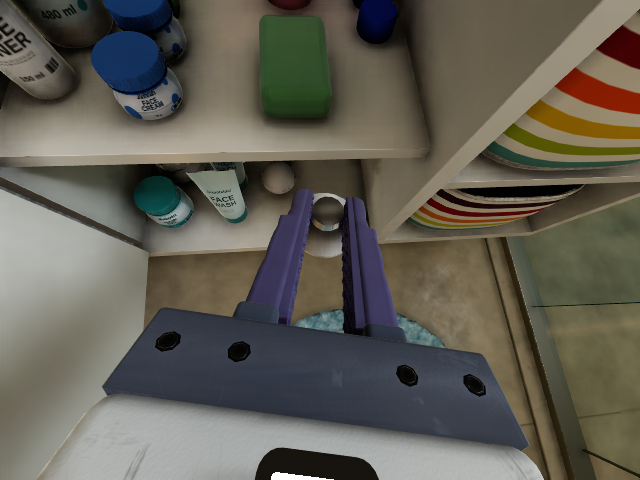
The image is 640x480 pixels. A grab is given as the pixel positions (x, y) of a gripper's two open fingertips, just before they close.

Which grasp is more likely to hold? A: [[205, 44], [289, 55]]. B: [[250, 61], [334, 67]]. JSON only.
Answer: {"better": "B", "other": "finger_hits_object"}

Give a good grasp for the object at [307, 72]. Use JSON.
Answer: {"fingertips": [[252, 76], [336, 77]]}

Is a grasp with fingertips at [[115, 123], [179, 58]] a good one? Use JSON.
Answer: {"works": true}

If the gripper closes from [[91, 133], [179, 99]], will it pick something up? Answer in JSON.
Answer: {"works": false, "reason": "slips"}

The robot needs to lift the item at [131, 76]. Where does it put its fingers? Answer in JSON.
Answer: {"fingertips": [[104, 105], [185, 70]]}

